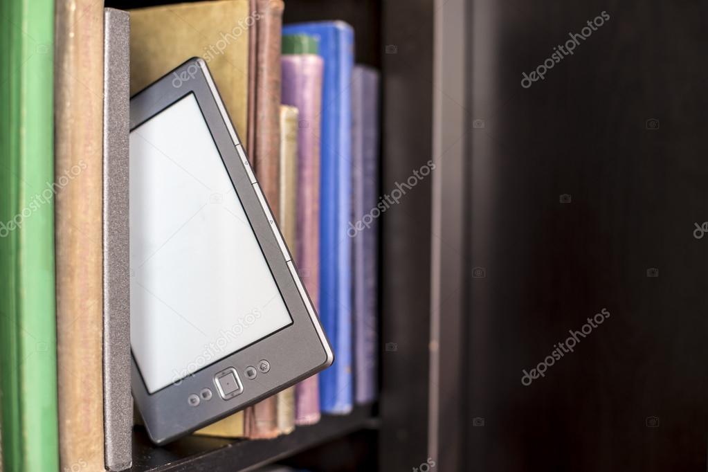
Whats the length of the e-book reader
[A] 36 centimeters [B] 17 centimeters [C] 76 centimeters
B
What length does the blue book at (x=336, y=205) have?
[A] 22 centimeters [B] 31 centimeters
A
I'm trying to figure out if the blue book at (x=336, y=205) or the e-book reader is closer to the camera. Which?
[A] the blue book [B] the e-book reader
B
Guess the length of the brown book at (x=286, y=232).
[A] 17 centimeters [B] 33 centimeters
A
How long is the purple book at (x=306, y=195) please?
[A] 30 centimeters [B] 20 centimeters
B
